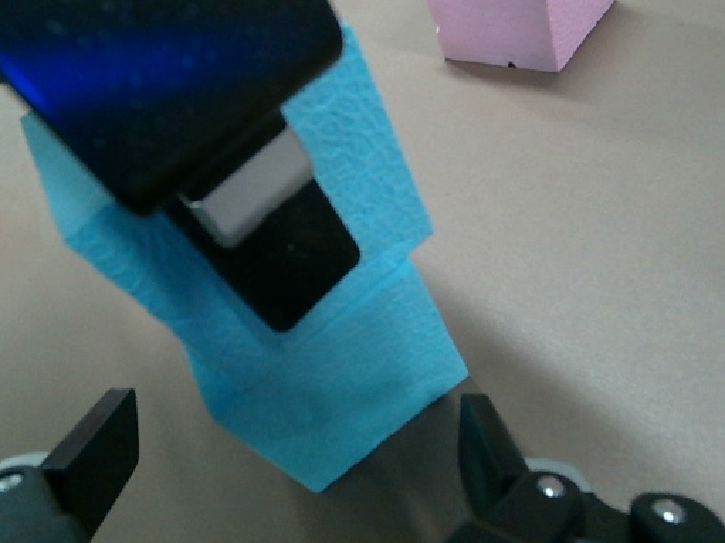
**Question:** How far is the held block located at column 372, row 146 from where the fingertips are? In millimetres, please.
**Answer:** 89 mm

